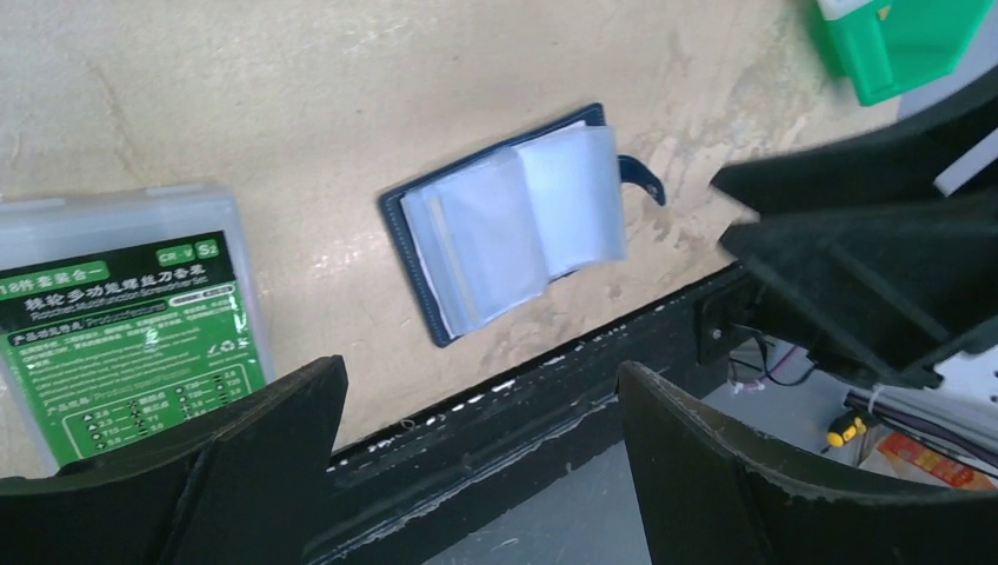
- the card holder at (507,236) left-right offset: 0.3 inches to the right
- the card holder at (507,236) z distance from camera: 12.1 inches
